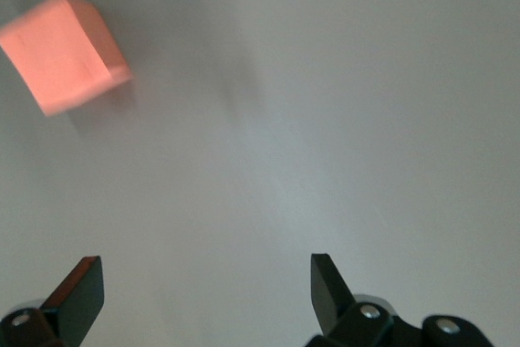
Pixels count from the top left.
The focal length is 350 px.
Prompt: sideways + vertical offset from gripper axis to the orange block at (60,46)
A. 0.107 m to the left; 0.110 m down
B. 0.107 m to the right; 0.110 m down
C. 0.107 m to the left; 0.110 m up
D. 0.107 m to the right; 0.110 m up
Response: C. 0.107 m to the left; 0.110 m up

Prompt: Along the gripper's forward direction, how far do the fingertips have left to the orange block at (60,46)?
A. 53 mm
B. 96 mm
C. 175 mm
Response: B. 96 mm

